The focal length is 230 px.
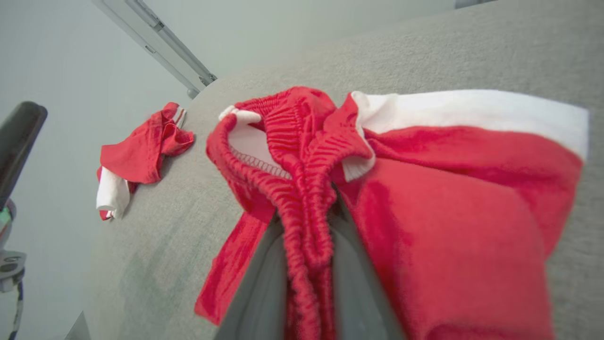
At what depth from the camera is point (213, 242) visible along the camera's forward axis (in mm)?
199

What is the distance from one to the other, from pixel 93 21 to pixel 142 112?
323mm

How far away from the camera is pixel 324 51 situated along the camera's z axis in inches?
11.81

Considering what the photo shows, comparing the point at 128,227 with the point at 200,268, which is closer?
the point at 200,268

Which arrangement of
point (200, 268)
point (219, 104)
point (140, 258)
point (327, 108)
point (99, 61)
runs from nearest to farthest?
point (327, 108) < point (200, 268) < point (140, 258) < point (219, 104) < point (99, 61)

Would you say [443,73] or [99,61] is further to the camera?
[99,61]

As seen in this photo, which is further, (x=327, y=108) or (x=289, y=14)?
(x=289, y=14)

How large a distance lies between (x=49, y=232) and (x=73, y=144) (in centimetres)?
29.6

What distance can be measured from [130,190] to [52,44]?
2.382ft

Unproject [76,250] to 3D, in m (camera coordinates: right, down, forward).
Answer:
(-0.762, 0.275, 0.756)

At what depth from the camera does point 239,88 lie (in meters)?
0.379

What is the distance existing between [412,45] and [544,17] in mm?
92

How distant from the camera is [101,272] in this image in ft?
1.007

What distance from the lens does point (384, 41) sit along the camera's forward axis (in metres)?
0.244

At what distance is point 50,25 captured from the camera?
668mm

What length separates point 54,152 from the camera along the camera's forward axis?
2.372ft

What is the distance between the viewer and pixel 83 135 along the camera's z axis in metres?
0.774

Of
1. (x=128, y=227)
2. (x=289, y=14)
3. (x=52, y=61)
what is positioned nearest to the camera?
(x=128, y=227)

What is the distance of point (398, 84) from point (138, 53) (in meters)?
1.030

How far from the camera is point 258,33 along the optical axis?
2.413ft

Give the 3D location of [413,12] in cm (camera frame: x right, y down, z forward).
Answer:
(23.6, -33.6, 48.6)

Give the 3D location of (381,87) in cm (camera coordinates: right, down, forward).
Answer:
(6.7, -6.9, 19.5)

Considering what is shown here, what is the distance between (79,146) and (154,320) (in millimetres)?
882
